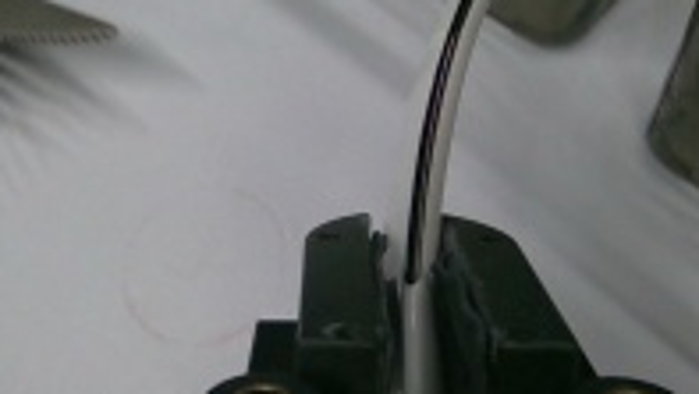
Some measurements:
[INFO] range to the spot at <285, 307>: 16.9 cm.
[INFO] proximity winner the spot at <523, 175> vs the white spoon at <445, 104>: The white spoon at <445, 104>.
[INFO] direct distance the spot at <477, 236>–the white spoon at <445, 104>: 1.8 cm.
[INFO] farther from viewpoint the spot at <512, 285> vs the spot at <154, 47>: The spot at <154, 47>.
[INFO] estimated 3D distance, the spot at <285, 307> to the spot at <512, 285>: 9.2 cm.
